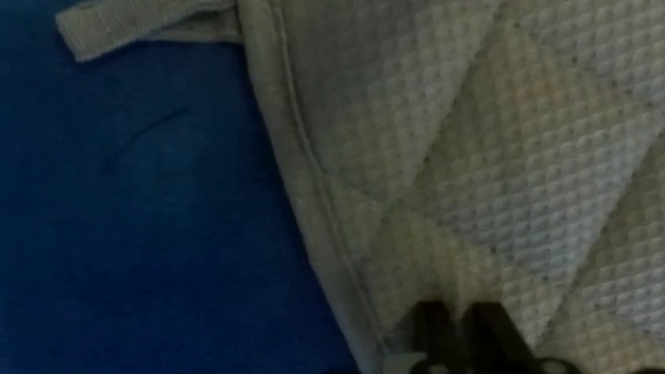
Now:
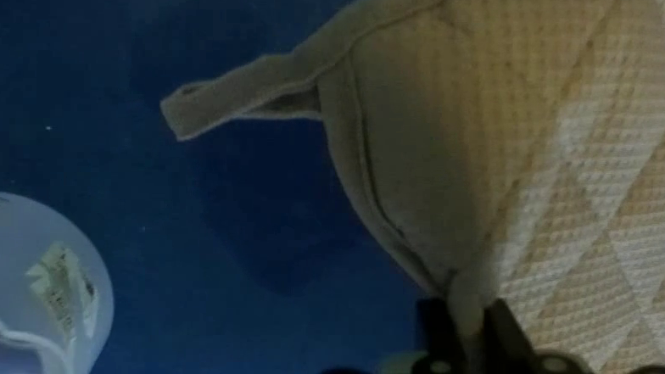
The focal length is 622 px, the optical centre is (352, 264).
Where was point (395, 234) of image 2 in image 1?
moved
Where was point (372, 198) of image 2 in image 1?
moved
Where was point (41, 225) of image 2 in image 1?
out of view
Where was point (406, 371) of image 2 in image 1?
on the gripper
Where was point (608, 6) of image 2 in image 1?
out of view
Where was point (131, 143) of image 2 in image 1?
out of view
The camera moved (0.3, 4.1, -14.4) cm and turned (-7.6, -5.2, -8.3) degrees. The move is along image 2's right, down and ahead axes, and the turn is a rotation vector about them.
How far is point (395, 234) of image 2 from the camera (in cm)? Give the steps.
In image 1: it moved, so can't triangulate
Estimated depth ≈ 16.5 cm
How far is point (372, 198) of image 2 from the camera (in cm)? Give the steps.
In image 1: it moved, so can't triangulate
Estimated depth ≈ 16.3 cm
